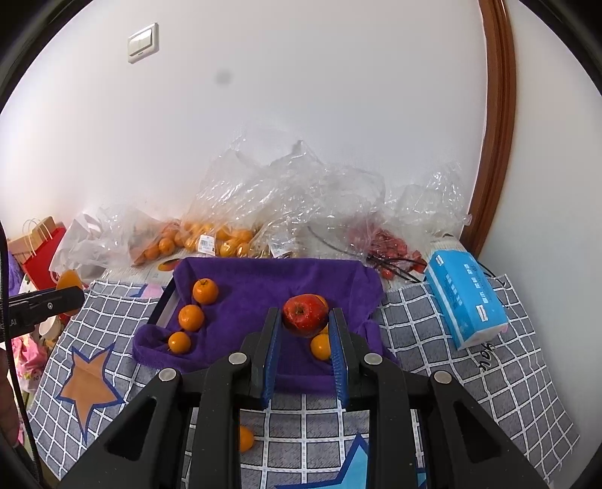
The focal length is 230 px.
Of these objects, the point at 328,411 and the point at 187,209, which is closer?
the point at 328,411

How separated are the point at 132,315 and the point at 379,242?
0.48m

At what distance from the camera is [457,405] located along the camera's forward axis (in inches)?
1.88

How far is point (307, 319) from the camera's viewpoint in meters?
0.11

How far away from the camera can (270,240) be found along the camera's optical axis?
420mm

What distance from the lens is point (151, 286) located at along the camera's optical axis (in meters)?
0.39

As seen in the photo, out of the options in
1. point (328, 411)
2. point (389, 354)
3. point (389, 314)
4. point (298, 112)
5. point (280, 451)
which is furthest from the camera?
point (298, 112)

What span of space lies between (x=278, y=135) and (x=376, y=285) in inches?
13.23

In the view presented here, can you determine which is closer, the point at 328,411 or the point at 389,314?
the point at 328,411

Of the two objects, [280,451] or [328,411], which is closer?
[280,451]

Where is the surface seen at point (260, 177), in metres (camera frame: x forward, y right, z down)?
(0.425, -0.088, -0.151)

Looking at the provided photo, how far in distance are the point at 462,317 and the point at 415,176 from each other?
330 millimetres

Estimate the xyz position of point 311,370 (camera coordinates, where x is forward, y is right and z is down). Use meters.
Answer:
(0.266, 0.007, 0.143)

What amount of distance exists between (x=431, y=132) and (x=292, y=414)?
1.833 ft

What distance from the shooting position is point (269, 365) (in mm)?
74

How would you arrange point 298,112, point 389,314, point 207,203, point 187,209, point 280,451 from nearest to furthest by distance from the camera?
point 280,451 → point 389,314 → point 298,112 → point 207,203 → point 187,209

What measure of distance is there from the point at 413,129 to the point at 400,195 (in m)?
0.15

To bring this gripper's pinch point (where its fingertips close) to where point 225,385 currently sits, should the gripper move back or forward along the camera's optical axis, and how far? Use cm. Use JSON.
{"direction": "back", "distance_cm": 7.0}

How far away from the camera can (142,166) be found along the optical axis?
0.44 meters

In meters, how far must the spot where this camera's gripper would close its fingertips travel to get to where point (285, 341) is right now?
0.19

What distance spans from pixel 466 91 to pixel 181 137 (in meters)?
0.64

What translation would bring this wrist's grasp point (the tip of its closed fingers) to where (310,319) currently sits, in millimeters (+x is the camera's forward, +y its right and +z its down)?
(-15, 2, -5)

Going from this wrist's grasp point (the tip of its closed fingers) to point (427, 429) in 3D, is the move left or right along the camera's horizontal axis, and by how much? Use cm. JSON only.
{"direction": "right", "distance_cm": 3.6}

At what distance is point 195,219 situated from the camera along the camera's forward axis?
451 millimetres

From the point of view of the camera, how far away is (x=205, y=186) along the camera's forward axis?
16.11 inches

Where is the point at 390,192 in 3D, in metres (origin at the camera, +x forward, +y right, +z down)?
(0.470, 0.185, -0.139)

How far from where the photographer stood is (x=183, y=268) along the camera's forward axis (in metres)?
0.38
